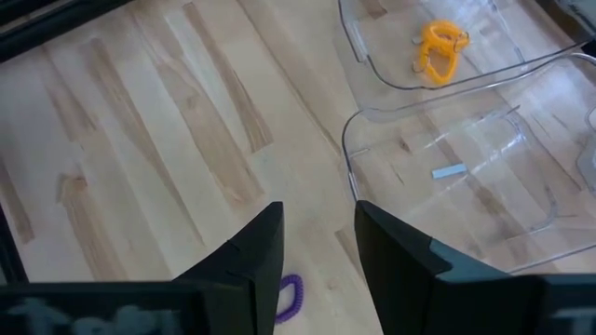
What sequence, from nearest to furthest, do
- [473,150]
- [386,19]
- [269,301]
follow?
[269,301], [473,150], [386,19]

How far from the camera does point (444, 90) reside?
0.383m

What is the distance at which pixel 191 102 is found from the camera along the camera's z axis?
1.252ft

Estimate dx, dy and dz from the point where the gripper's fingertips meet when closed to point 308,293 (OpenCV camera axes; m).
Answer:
(0.002, 0.120, 0.219)

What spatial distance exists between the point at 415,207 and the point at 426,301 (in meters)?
0.306

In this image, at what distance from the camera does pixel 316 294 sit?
32.8 cm

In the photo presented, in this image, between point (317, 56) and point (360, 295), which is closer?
point (360, 295)

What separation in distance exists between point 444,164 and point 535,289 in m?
0.355

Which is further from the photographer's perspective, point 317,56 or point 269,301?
point 317,56

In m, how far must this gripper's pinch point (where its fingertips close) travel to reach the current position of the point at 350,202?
0.249

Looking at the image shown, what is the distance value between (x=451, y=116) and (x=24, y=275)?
532 mm

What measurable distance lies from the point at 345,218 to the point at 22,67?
1.514 ft

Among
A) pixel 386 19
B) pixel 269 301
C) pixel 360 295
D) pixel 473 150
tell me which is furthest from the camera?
pixel 386 19

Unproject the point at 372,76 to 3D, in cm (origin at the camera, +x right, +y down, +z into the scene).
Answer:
(9.7, -11.6, 38.8)

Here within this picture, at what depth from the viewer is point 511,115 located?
1.228 ft

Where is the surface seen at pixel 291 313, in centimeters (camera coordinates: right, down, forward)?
(-0.6, 15.6, 32.0)

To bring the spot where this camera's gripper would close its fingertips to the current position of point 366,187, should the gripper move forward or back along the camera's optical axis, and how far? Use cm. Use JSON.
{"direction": "forward", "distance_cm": 24.6}

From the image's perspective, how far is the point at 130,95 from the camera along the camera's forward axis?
1.261ft

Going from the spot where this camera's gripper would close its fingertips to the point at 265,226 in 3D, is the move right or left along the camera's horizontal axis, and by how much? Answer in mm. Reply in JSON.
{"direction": "left", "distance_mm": 19}

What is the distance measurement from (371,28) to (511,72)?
191mm

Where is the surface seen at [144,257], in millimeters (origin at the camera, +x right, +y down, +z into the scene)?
(-171, 102, 338)

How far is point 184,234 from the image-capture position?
34.4 cm

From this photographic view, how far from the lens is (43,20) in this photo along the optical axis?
39.5 cm

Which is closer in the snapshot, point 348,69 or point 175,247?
point 175,247

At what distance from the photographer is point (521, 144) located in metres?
0.366

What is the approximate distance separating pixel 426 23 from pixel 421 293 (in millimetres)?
431

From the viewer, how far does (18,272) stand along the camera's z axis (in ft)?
1.100
